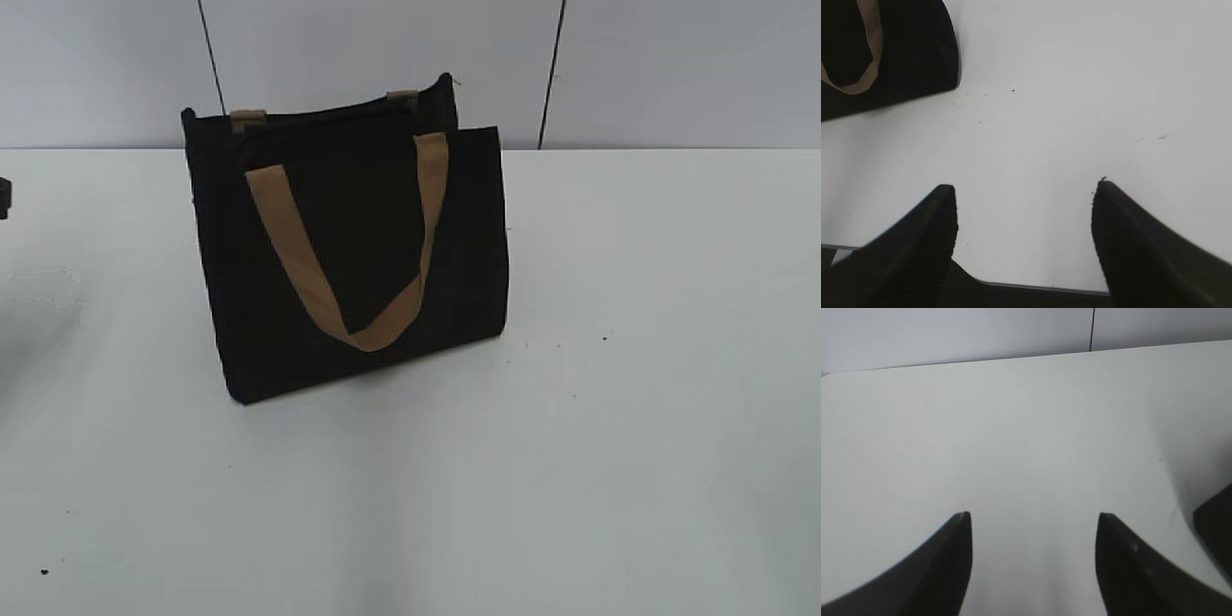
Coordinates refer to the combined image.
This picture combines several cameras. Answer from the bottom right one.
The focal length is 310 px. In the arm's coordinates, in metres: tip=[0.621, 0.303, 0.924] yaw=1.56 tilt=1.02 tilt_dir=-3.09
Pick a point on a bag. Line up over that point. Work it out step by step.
Bag: pixel (1216, 523)
Going straight down, the gripper lands at: (1048, 611)
Gap right in the picture ≈ 0.132 m
Gap up in the picture ≈ 0.058 m
Picture right, in the arm's axes = (cos(yaw), sin(yaw)) = (cos(1.56), sin(1.56)) = (0.011, 1.000)
Picture up, in the arm's axes = (-sin(yaw), cos(yaw)) = (-1.000, 0.011)
Move = gap right · picture right + gap up · picture up = 0.132 · (0.011, 1.000) + 0.058 · (-1.000, 0.011) = (-0.057, 0.133) m
New position = tip + move = (0.621, 0.303) + (-0.057, 0.133) = (0.564, 0.436) m
Distance to move = √((-0.057)² + 0.133²) = 0.145 m
Lined up before the move (within 0.02 m)? 0.145 ≥ 0.02, so no
